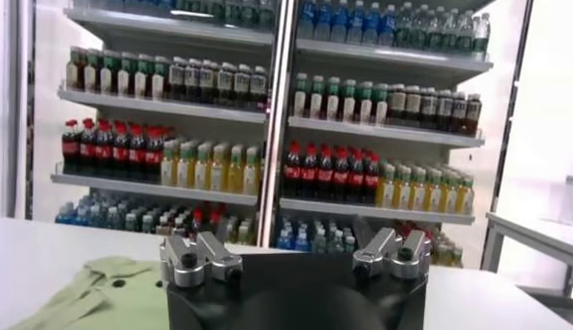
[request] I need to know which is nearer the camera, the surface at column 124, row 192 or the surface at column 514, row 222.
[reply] The surface at column 514, row 222
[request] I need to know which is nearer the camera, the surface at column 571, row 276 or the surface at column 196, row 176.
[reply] The surface at column 196, row 176
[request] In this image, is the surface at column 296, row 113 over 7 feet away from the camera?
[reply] No
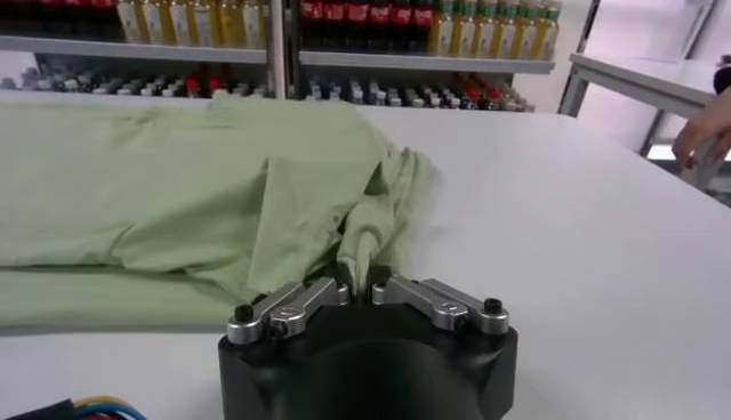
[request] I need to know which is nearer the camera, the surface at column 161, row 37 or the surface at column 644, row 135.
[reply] The surface at column 161, row 37
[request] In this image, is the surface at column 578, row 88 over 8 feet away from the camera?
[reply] No
